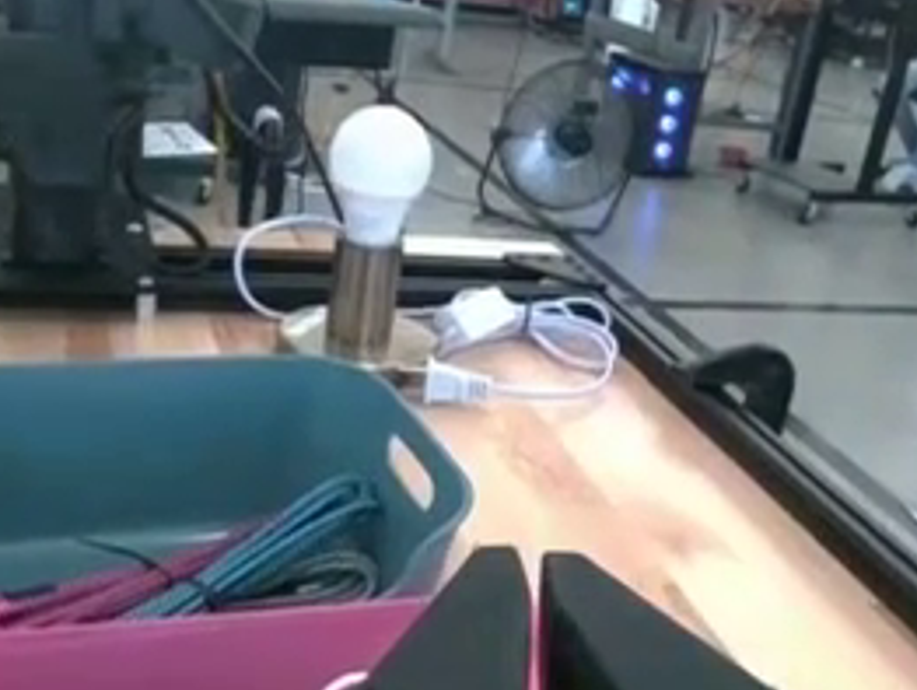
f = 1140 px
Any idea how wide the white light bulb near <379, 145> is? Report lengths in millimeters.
54 mm or so.
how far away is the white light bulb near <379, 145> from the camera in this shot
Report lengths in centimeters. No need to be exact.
Estimated at 61 cm.
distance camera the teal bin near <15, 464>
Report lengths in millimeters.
Estimated at 455 mm.
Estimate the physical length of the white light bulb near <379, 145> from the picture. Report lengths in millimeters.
Looks like 76 mm.
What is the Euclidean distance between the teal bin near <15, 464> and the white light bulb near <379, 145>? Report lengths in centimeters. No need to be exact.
Roughly 27 cm.
